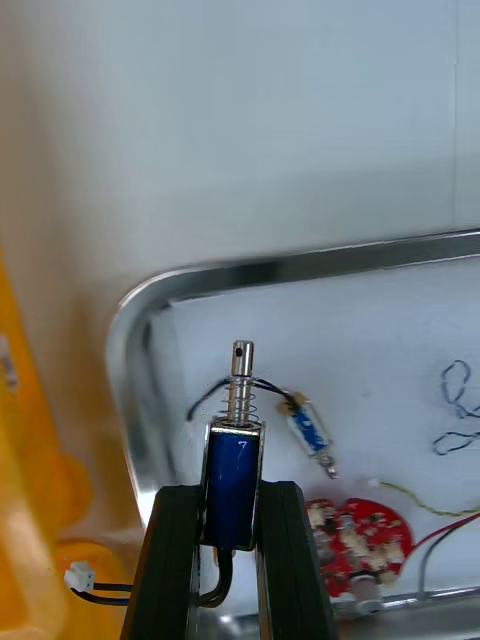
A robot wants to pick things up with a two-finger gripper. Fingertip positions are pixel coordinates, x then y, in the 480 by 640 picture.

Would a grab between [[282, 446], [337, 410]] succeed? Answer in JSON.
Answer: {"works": true}

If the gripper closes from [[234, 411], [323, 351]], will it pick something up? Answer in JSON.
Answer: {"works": false, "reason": "misses"}

